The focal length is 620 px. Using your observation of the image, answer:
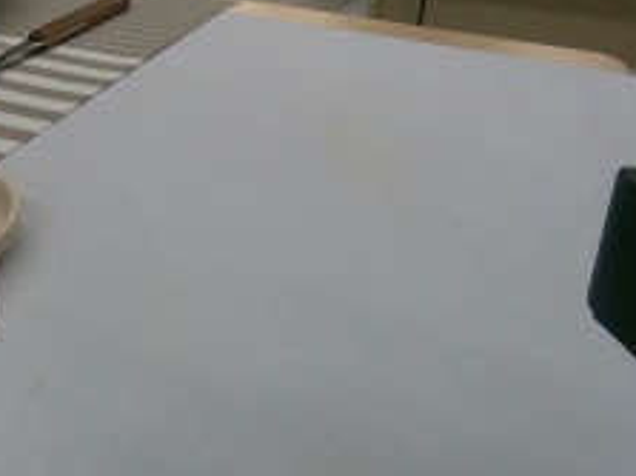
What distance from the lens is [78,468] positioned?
147 millimetres

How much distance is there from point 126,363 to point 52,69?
0.760ft

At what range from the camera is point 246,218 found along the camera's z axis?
0.777 feet

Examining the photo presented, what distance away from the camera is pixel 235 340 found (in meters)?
0.186

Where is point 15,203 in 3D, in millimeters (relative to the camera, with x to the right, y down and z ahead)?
(-105, -12, 204)

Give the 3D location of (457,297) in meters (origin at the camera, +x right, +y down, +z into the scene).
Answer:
(0.045, 0.019, 0.211)

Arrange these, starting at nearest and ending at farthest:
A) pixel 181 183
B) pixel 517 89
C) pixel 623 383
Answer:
1. pixel 623 383
2. pixel 181 183
3. pixel 517 89

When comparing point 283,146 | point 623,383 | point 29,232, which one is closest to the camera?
point 623,383

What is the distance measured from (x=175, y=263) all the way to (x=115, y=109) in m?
0.128

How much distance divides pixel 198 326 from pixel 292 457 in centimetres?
5.2

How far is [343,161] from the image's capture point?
28.0 centimetres

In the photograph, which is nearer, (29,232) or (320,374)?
(320,374)

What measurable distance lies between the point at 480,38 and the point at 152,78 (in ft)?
0.881

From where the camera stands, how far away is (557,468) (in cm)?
16.2

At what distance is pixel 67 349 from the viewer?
0.176 m

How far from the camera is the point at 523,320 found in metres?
0.205

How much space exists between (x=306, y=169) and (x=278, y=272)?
0.236 feet

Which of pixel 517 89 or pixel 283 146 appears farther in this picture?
pixel 517 89

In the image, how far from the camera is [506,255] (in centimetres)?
23.3

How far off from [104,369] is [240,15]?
33.6cm

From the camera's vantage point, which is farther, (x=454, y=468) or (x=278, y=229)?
(x=278, y=229)

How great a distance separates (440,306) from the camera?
206 millimetres

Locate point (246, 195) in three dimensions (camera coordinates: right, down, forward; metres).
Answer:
(-0.029, -0.017, 0.250)
